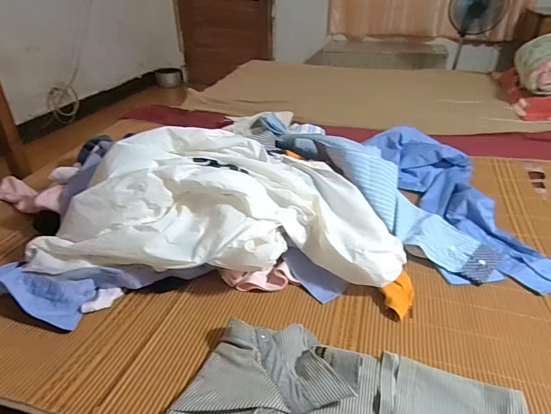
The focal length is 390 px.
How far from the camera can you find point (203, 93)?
1.762 m

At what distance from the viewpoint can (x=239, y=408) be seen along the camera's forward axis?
0.492 metres

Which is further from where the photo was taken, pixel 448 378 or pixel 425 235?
pixel 425 235

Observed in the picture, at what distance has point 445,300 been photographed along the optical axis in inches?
27.38

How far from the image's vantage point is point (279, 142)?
1.091m

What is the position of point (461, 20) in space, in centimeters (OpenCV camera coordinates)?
(101.7, -102.0, 213.6)

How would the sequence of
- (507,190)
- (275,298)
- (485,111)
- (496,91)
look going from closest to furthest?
(275,298) → (507,190) → (485,111) → (496,91)

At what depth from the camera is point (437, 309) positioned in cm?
67.6

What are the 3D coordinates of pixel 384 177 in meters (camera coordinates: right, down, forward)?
(0.238, -0.065, 0.853)

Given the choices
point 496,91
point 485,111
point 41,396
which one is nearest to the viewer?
point 41,396

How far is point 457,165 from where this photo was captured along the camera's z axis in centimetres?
107.8

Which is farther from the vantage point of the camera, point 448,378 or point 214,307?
point 214,307

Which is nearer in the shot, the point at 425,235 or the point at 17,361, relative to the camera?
the point at 17,361

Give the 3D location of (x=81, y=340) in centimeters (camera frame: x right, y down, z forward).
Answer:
(-29.4, 20.2, 59.3)

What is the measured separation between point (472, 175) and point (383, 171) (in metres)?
0.395

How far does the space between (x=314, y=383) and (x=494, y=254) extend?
0.526m

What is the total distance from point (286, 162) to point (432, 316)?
1.328 ft

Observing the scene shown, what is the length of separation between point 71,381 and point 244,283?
0.299m

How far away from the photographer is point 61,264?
638mm

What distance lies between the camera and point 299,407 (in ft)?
1.585

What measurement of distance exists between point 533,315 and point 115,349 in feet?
2.251

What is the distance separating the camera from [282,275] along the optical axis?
710mm

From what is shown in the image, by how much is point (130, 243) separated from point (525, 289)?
28.00 inches
